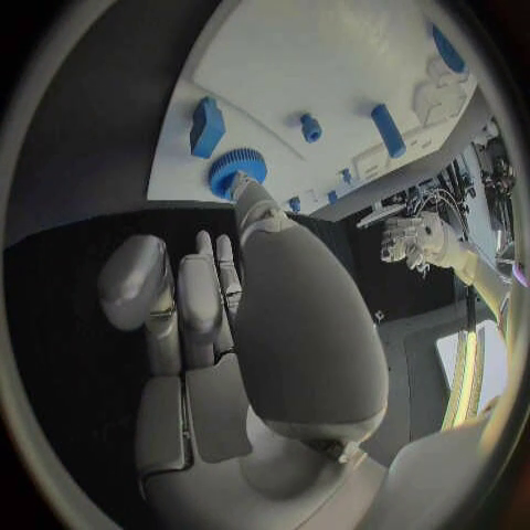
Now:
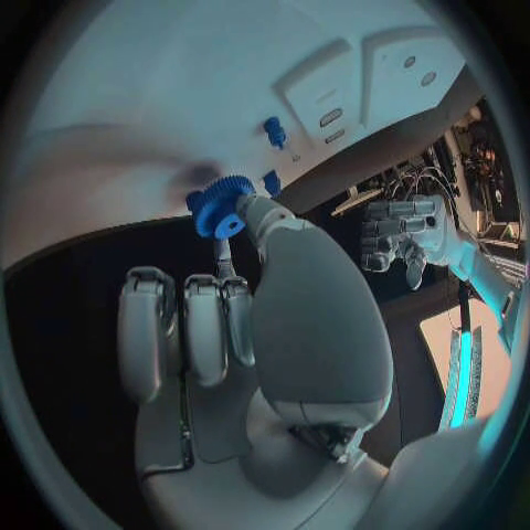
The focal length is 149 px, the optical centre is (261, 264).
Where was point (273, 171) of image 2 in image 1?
[334, 191]
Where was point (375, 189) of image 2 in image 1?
[399, 204]
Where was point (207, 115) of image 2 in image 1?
[327, 166]
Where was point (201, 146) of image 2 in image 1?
[316, 176]
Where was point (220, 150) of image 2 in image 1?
[320, 179]
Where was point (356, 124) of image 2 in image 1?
[383, 168]
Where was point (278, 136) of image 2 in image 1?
[348, 178]
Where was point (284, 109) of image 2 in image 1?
[352, 166]
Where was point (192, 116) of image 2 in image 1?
[323, 166]
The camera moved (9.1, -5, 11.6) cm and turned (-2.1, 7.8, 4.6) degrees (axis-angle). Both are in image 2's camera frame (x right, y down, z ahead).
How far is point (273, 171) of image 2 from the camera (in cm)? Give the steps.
Match in image 1: (334, 191)
Lens distortion: too large to triangulate
Estimated depth ≈ 17.7 cm
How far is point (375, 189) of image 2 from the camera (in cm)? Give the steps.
Match in image 1: (399, 204)
Lens distortion: too large to triangulate
Estimated depth ≈ 107.4 cm
